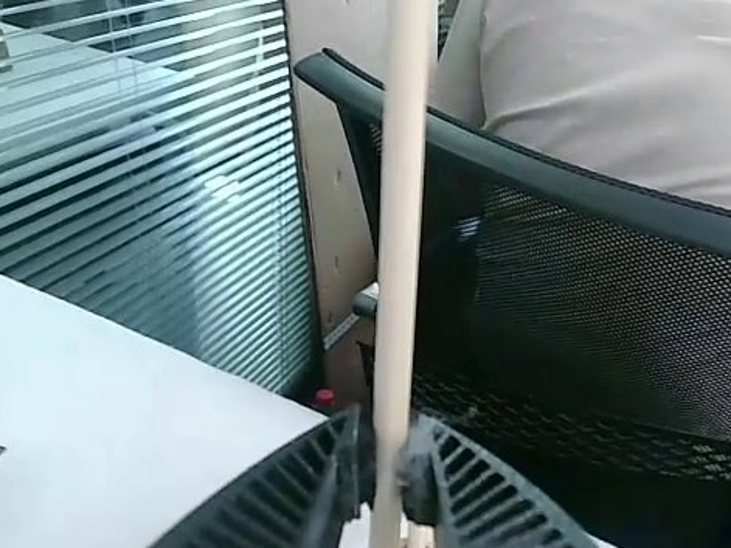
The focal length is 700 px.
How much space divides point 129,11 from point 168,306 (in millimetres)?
383

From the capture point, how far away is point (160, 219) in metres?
0.931

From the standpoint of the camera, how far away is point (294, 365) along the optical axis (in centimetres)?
129.6

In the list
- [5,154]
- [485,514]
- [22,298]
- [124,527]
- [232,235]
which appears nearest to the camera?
[485,514]

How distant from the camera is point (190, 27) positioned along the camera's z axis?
0.871 m

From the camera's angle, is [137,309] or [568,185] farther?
[137,309]

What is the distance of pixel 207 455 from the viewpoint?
463 mm

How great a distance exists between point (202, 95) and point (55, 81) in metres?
0.198

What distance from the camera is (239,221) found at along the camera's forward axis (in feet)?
3.451

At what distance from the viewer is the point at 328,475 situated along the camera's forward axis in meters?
0.111

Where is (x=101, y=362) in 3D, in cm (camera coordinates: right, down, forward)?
(-19.3, 6.5, 52.2)

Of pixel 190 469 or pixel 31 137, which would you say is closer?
pixel 190 469

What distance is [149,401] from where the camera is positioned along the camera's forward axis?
497 mm

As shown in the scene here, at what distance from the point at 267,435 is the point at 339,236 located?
1.711ft

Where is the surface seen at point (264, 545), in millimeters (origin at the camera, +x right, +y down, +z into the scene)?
(-13, 36, 93)

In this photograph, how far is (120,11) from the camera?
79.4cm

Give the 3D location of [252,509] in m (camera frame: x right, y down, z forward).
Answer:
(-0.016, 0.034, 0.100)

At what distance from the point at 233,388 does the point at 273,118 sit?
24.12 inches

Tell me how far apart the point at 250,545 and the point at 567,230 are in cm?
47.4

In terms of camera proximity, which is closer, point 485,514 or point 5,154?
point 485,514

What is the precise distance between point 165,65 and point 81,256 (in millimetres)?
248

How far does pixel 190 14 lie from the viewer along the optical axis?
0.865 metres

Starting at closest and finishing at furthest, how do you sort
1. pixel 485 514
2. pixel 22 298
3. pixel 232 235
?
1. pixel 485 514
2. pixel 22 298
3. pixel 232 235
